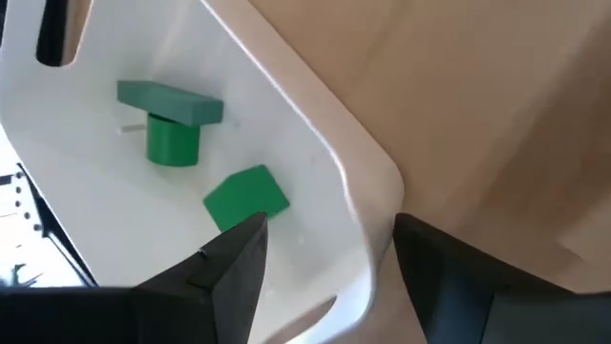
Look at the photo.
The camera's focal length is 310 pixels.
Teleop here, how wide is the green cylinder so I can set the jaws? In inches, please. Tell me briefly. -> It measures about 1.3 inches.
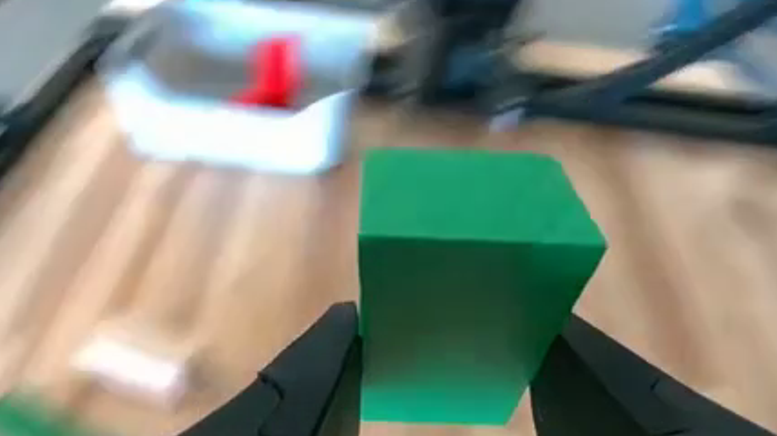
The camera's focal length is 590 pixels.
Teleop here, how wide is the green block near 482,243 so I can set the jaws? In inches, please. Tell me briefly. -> It measures about 1.1 inches.
